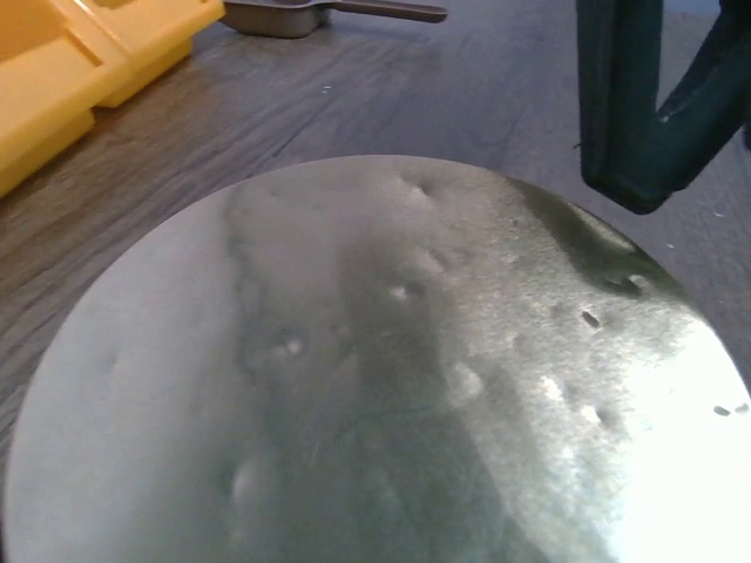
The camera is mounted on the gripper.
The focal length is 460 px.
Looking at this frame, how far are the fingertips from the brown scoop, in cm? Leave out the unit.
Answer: 34.5
